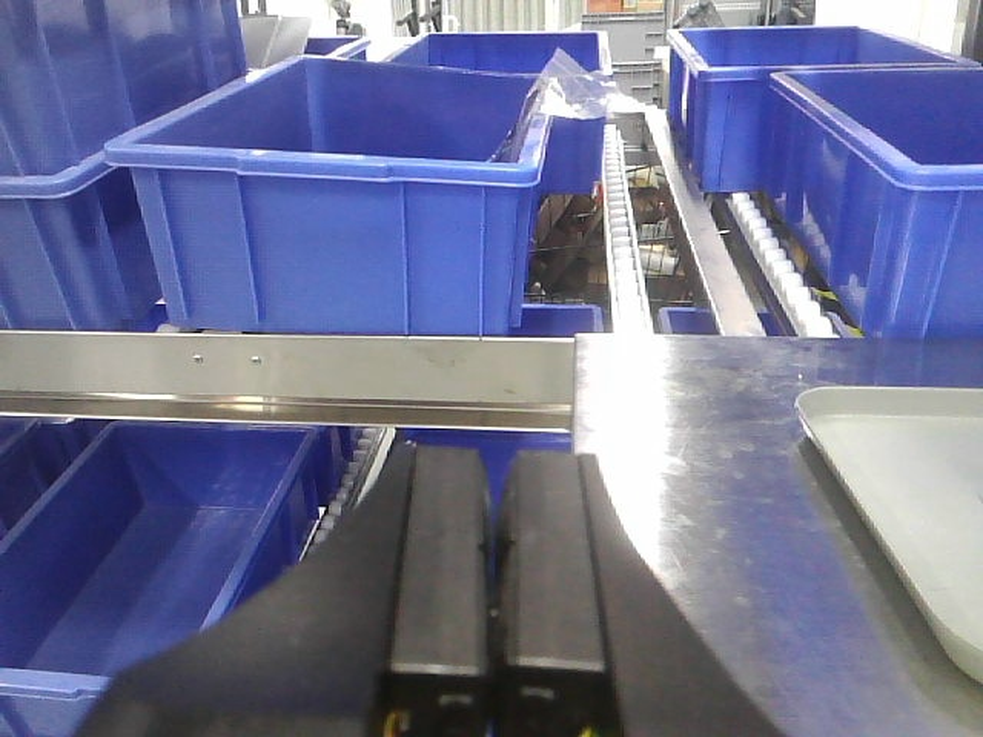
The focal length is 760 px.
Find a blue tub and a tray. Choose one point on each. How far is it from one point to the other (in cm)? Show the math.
Blue tub: pixel (312, 203), depth ≈ 59.9 cm
Tray: pixel (902, 446), depth ≈ 43.6 cm
Gap across the image ≈ 40.4 cm
Depth gap = 59.9 − 43.6 = 16.3 cm
Total distance = √(gap across the image² + depth gap²) = √(40.4² + 16.3²) = 43.6 cm
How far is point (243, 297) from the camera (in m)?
0.651
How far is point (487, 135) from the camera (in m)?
0.988
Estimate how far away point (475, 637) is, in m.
0.079
